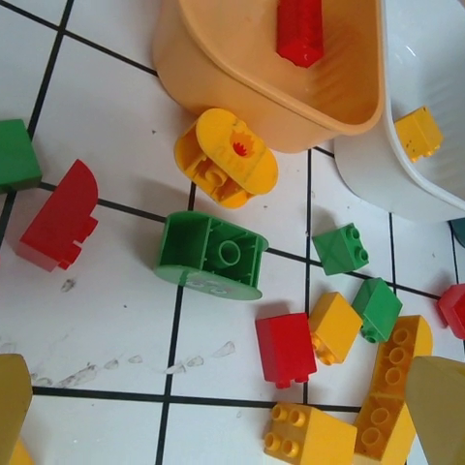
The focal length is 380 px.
Trimming the picture from its left side, which would disappear sooner: the red lego @ [64, 222] or the yellow lego @ [221, 155]?
the red lego
Interpolating halfway from the red lego @ [64, 222] toward the yellow lego @ [221, 155], is the new point to the left or right of where you started?
right
